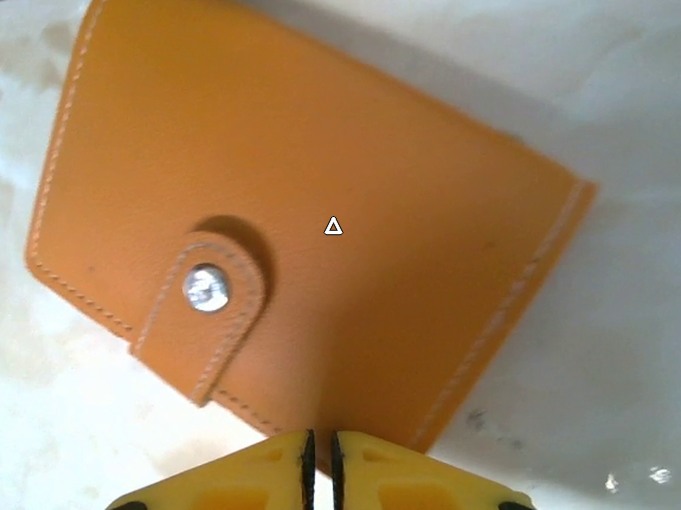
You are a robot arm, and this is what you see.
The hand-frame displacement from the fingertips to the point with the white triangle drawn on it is 2 mm to the right, 44 mm up and 11 mm forward.
